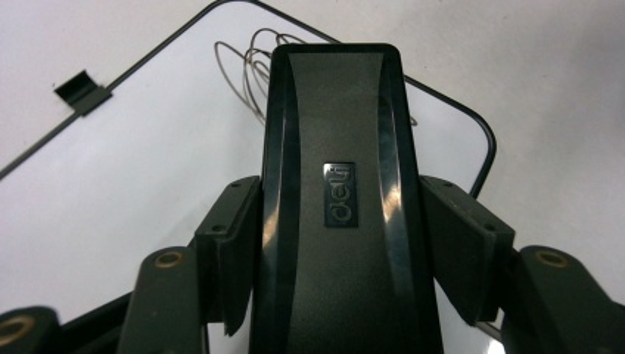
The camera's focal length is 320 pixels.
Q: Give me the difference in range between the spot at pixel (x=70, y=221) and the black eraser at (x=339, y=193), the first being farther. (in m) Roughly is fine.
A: 0.04 m.
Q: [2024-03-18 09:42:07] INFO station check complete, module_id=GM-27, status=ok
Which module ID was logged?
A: GM-27
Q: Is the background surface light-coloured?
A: Yes, the surface is whitish.
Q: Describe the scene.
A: A black gripper is seen from above over a pale, whitish surface, with a dark, glossy-edged object between its fingers. A thin black cable or rod bends around behind it, and some thin wire lies loosely coiled nearby.
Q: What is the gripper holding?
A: It is holding a black oblong object with a small label on top.
